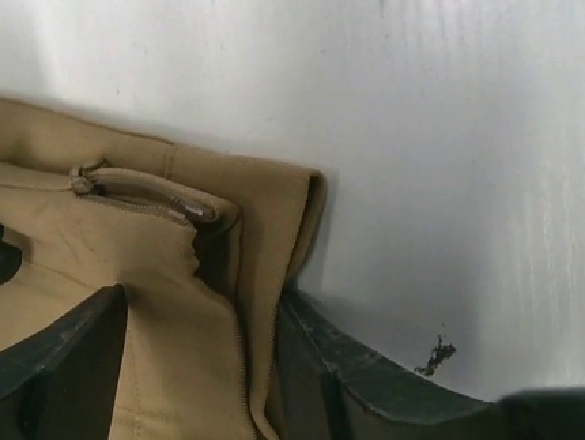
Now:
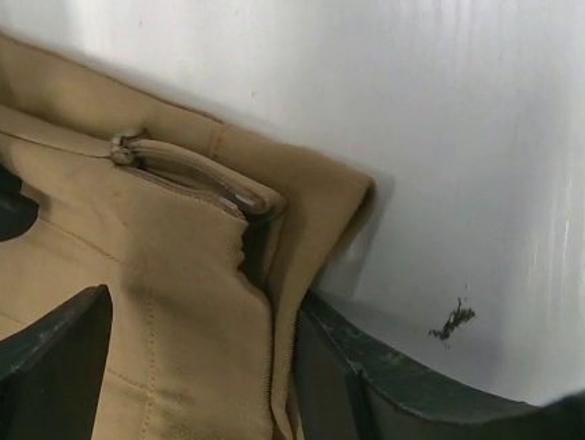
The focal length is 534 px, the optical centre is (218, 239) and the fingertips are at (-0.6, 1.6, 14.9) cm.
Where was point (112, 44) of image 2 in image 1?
[81, 93]
